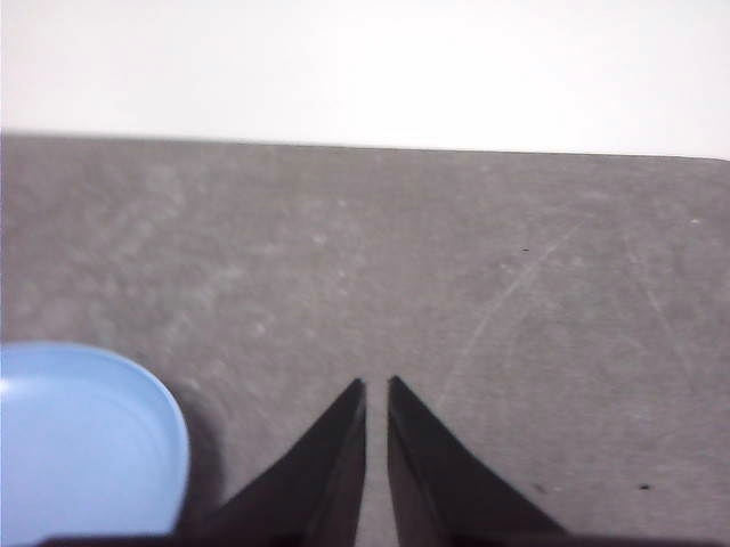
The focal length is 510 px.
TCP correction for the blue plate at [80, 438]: left by 5.9 inches / down by 4.0 inches
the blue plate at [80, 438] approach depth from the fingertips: 4.4 inches
